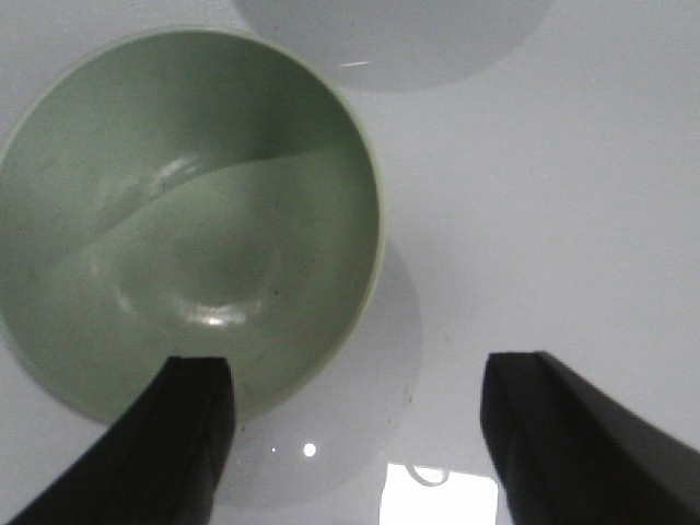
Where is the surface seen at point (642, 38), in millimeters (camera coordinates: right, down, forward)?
(141, -100, 258)

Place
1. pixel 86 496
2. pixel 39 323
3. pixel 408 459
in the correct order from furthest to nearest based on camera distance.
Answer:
pixel 408 459
pixel 39 323
pixel 86 496

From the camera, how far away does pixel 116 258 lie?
24.0 centimetres

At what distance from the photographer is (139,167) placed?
0.799 feet

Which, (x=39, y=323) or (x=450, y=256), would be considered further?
(x=450, y=256)

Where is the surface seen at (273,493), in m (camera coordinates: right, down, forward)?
(-0.030, 0.101, 0.225)

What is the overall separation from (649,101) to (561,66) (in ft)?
0.142

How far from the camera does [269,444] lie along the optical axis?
0.227 m

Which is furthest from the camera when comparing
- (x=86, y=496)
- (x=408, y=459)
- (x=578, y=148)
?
(x=578, y=148)

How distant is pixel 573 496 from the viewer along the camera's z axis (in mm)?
76

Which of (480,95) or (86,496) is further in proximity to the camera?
(480,95)

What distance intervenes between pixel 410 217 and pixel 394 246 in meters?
0.016

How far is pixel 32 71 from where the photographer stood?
253 mm

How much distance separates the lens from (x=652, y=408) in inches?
9.11

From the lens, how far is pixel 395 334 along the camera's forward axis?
23.5 cm

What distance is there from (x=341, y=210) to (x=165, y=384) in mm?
129

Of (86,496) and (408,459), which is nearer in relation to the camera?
(86,496)

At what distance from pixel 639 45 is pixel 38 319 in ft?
0.929

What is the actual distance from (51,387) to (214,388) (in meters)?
0.107

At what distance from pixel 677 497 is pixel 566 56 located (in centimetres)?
23.3

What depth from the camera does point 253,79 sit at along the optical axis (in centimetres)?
21.0

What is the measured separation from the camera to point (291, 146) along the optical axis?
229 mm

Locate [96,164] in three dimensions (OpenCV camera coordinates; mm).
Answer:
(-104, -35, 225)
